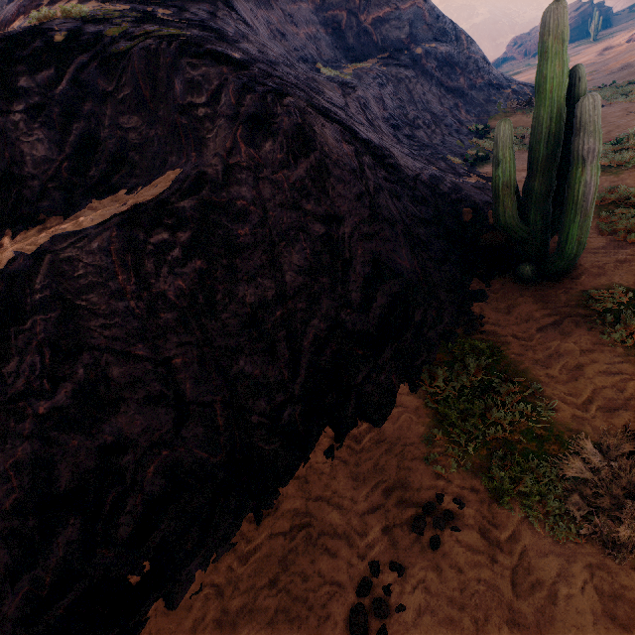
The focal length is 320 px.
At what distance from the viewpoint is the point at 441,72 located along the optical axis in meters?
16.7

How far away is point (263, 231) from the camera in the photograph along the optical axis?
4746 mm

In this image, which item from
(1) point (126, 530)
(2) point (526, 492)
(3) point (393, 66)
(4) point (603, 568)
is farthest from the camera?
(3) point (393, 66)

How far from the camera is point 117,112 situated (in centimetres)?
550

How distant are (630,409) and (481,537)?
2.40 m

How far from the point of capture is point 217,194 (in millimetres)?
4605

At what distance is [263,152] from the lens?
4.80 m

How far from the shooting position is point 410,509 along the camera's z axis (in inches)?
141

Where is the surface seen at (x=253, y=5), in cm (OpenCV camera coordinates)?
(-253, -1235, 1256)

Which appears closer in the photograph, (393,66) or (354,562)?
(354,562)

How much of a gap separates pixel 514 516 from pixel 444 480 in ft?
2.40

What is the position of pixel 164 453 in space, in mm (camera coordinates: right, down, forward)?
(-1977, 1759, 4094)

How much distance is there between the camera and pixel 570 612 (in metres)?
2.63

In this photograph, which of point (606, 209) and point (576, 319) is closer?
point (576, 319)

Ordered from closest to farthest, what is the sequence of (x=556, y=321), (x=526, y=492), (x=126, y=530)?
(x=526, y=492)
(x=126, y=530)
(x=556, y=321)

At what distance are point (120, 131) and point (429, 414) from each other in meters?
6.83

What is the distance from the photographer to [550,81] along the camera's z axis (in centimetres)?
459

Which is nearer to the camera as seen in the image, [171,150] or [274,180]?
[274,180]

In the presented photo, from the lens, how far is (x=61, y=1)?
10.1 m

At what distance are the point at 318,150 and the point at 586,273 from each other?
5425 millimetres

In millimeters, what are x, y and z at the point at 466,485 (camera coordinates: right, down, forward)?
(1700, 1915, 3615)

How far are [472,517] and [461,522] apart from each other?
13 centimetres

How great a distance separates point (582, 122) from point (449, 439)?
473 centimetres
